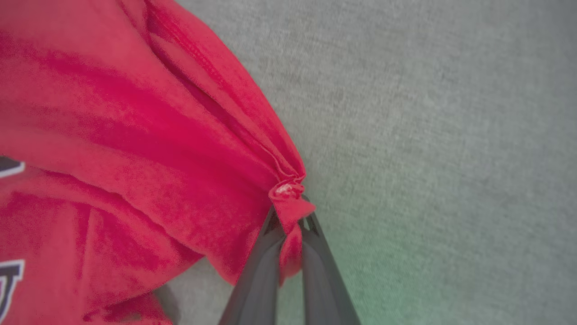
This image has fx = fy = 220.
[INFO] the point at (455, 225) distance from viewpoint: 10 centimeters
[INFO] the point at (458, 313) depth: 9 centimeters
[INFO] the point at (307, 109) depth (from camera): 10 centimeters
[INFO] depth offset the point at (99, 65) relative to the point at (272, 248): 3 centimeters
